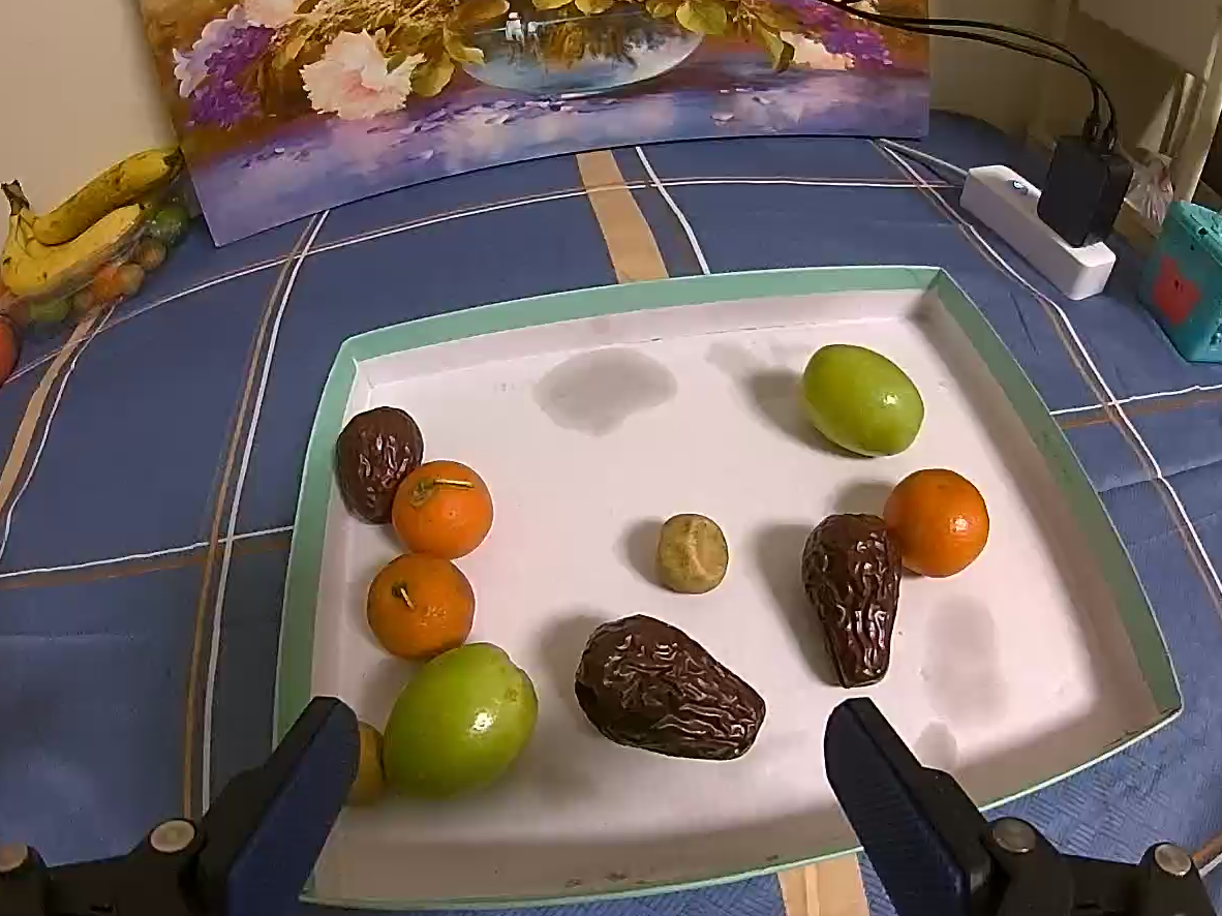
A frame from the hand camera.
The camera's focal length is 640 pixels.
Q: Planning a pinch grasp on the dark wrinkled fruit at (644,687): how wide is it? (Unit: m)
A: 0.03 m.
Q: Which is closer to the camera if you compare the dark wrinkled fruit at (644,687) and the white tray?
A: The dark wrinkled fruit.
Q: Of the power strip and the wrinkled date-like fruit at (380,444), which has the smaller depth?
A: The wrinkled date-like fruit.
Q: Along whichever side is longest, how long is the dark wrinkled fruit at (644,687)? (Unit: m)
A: 0.06 m.
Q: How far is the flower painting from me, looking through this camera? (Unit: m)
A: 0.30 m.
